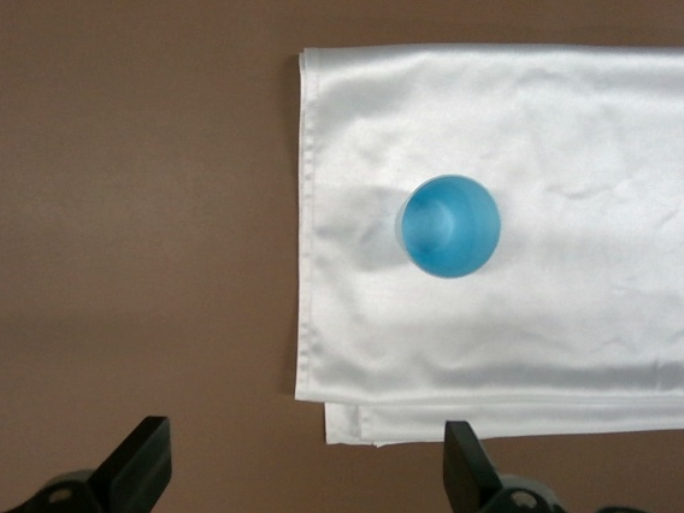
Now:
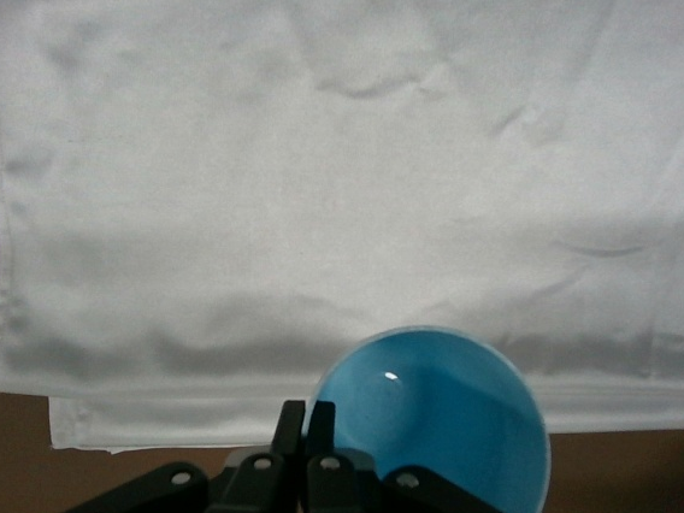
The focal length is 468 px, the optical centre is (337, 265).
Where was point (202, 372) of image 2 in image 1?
[452, 385]
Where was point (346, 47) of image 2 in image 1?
[566, 164]
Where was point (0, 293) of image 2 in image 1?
[303, 325]
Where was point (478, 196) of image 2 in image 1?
[644, 268]
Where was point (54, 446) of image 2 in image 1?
[328, 442]
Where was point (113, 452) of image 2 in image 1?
[378, 445]
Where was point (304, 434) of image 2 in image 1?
on the gripper
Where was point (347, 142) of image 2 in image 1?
[562, 228]
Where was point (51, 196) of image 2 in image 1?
[347, 255]
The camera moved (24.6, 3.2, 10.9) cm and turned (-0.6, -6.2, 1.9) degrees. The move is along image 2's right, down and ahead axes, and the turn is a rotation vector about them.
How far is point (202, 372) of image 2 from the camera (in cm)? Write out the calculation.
In image 1: (452, 385)
Lens distortion: small
With the camera's turn undone = (452, 385) rotated by (0.6, 6.2, -1.9) degrees = (511, 379)
Disparity in x = 511 - 202 = 309 px
Pixels from centre = 511 - 337 = 174 px
Depth = (focal length * move right - pixels from centre * move ahead) / disparity = (468 * 24.6 - 174 * 10.9) / 309 = (11512.8 - 1896.6) / 309 = 9616.2 / 309 = 31.1 cm
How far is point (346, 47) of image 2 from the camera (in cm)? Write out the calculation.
In image 1: (566, 164)
Lens distortion: small
With the camera's turn undone = (566, 164) rotated by (0.6, 6.2, -1.9) degrees = (629, 144)
Disparity in x = 629 - 346 = 283 px
Pixels from centre = 629 - 337 = 292 px
Depth = (focal length * move right - pixels from centre * move ahead) / disparity = (468 * 24.6 - 292 * 10.9) / 283 = (11512.8 - 3182.8) / 283 = 8330 / 283 = 29.4 cm
